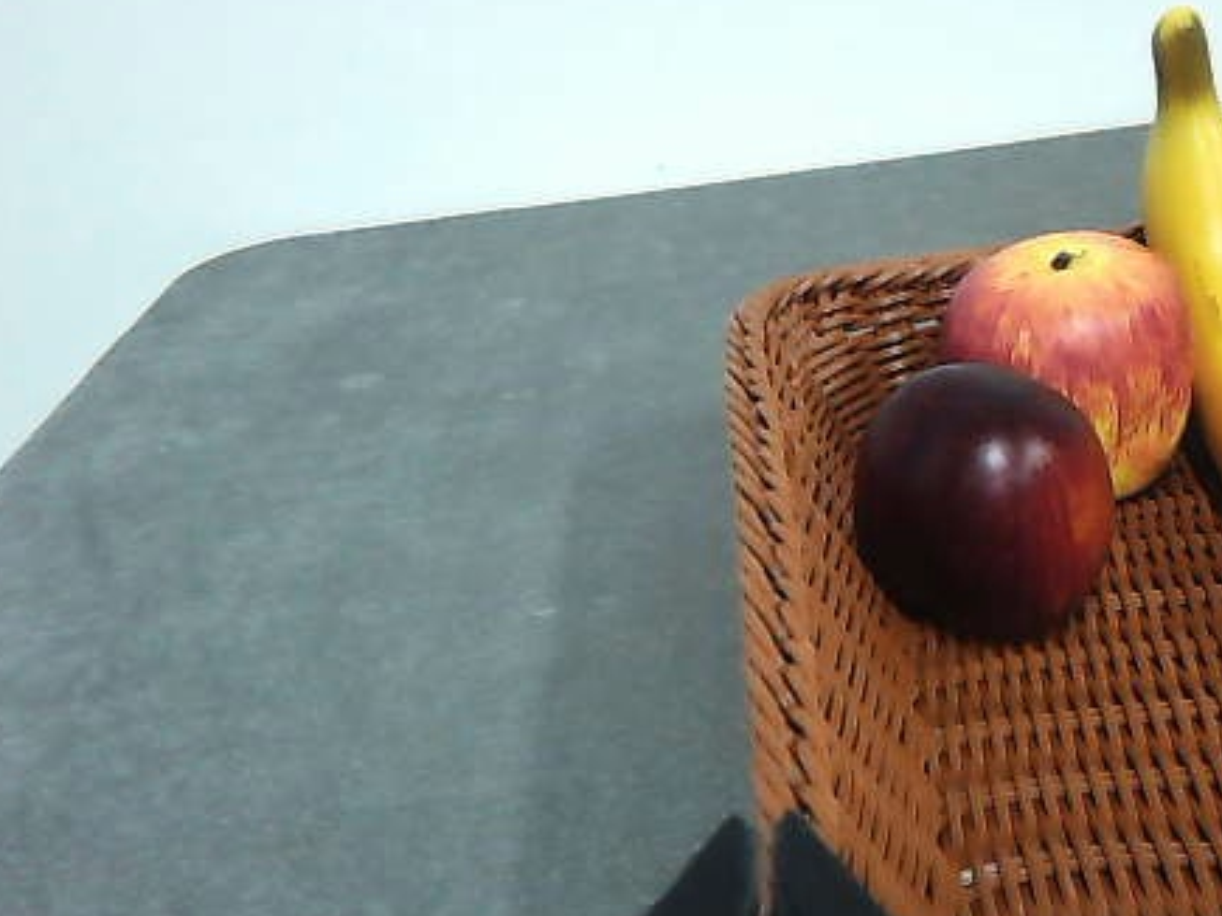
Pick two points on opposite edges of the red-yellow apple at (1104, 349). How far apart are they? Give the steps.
Physical size ≈ 7.0 cm
Endpoints: (988, 256), (1188, 416)
Size in the image = √((1188 − 988)² + (416 − 256)²) = 256 px
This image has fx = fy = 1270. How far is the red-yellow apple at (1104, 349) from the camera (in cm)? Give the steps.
Distance from the camera = focal length × physical size / size in the image = 1270 × 7.0 / 256 = 34.7 cm
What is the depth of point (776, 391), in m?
0.341
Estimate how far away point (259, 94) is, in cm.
65.9
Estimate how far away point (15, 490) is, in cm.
47.1
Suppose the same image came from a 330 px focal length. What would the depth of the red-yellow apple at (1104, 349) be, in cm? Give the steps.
Distance from the camera = focal length × physical size / size in the image = 330 × 7.0 / 256 = 9.0 cm
